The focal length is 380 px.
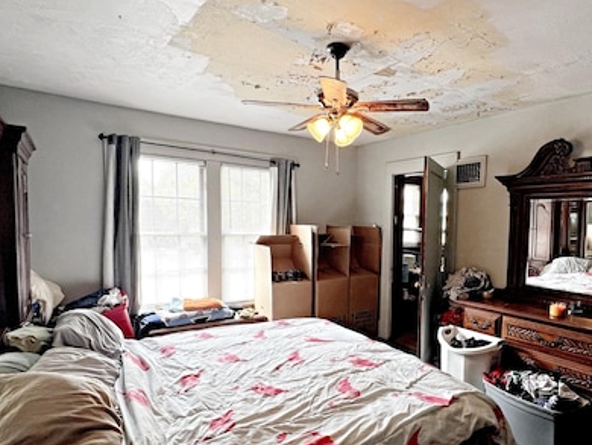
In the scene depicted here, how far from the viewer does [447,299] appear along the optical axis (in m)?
3.56

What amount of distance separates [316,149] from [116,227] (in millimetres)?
2389

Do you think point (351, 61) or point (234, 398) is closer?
point (234, 398)

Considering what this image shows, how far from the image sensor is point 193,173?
4302mm

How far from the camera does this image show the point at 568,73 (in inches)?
93.8

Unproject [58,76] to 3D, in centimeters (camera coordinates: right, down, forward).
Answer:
(-170, -105, 327)

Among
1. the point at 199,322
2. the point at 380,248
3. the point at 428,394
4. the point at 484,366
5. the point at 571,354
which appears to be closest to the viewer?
the point at 428,394

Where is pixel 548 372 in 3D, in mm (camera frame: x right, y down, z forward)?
(1838, 1095, 2357)

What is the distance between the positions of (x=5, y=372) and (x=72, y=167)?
240 centimetres

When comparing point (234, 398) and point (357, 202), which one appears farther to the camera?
point (357, 202)

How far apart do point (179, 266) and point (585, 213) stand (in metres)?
3.86

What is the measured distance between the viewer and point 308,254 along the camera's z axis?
422cm

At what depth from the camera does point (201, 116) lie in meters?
4.10

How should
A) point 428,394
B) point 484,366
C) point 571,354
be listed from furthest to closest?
point 484,366
point 571,354
point 428,394

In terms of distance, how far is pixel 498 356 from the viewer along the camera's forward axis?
266 cm

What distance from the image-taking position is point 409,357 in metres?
2.13

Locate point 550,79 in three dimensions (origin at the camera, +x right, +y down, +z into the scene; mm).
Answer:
(1828, -1016, 2504)

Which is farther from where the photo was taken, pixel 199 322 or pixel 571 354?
pixel 199 322

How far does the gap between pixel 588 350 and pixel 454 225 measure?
5.99 ft

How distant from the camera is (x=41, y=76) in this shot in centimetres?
330

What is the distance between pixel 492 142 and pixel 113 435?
3586mm

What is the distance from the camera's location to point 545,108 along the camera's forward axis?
9.72ft

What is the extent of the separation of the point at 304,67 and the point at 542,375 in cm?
272
